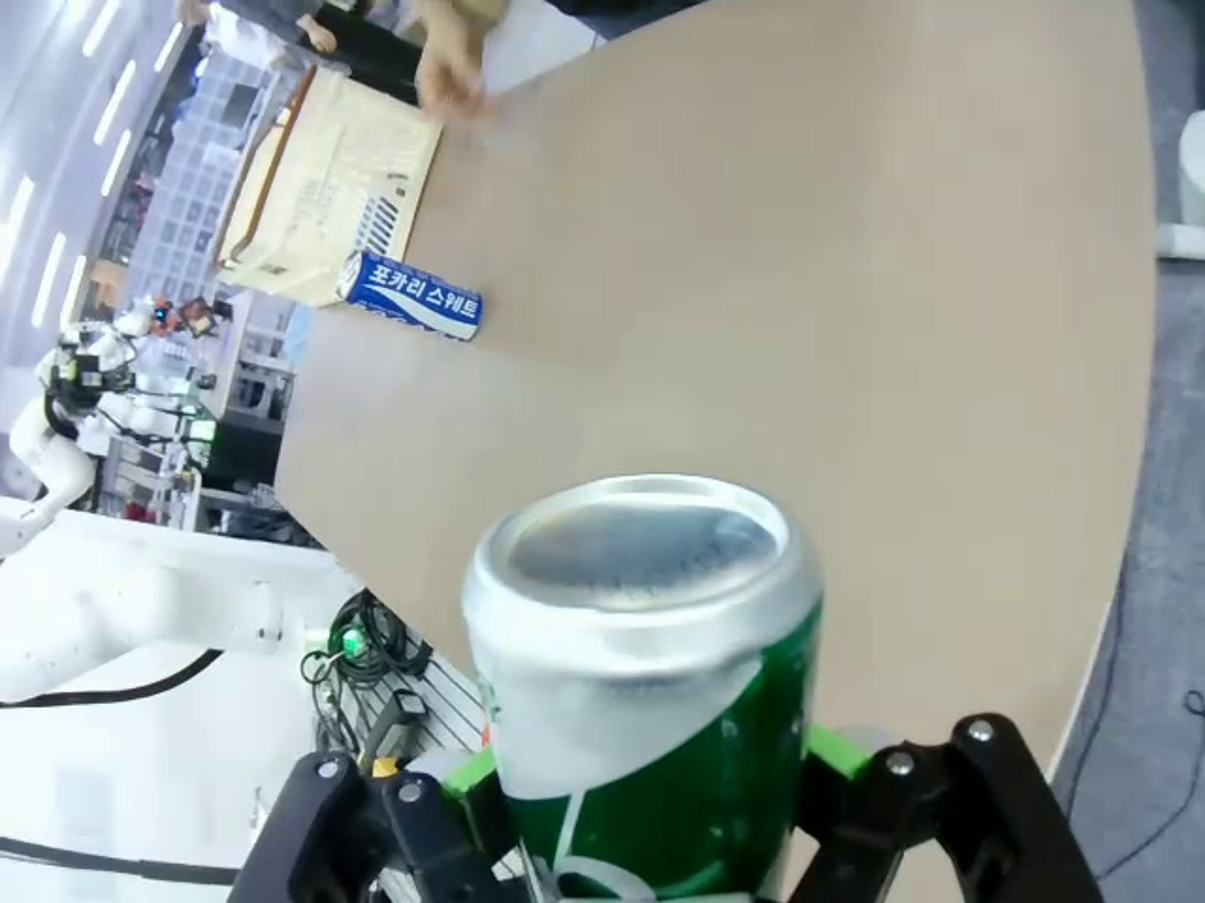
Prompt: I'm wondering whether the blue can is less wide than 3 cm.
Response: No.

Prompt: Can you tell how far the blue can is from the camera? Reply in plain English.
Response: The camera is 54.5 cm from the blue can.

